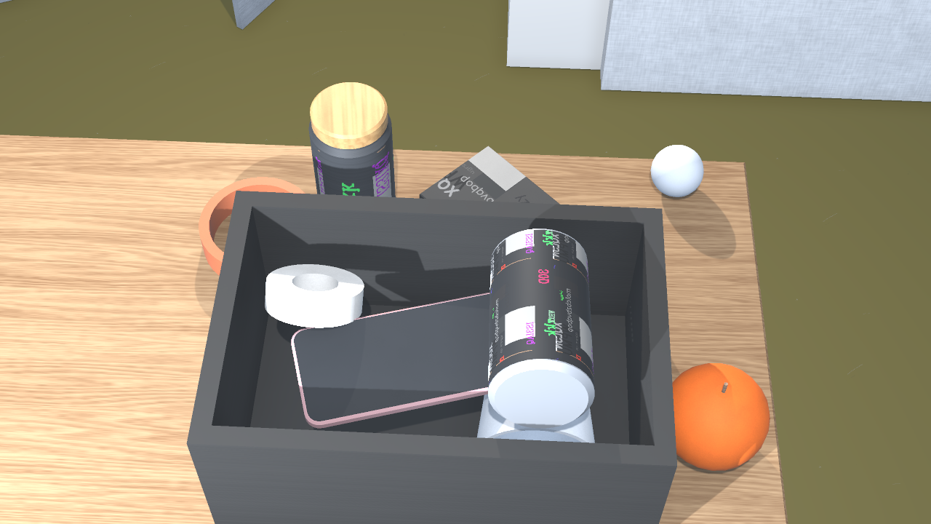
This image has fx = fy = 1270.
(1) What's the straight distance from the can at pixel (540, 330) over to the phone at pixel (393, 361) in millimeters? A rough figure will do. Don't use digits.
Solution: One hundred nineteen millimetres.
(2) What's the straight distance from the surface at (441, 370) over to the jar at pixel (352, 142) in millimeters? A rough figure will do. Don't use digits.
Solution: One hundred eighty-four millimetres.
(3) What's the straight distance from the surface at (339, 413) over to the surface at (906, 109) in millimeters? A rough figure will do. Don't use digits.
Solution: One thousand eight hundred forty-four millimetres.
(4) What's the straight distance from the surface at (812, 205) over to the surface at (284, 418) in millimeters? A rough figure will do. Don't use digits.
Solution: One thousand five hundred thirty-four millimetres.
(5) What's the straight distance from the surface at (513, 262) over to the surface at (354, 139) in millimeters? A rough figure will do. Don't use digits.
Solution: One hundred sixty-four millimetres.
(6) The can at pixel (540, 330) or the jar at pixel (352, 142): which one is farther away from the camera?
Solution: The jar.
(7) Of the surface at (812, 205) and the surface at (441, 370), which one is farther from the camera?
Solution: The surface at (812, 205).
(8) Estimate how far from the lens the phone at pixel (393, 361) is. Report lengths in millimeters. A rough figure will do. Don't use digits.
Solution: Eight hundred forty-seven millimetres.
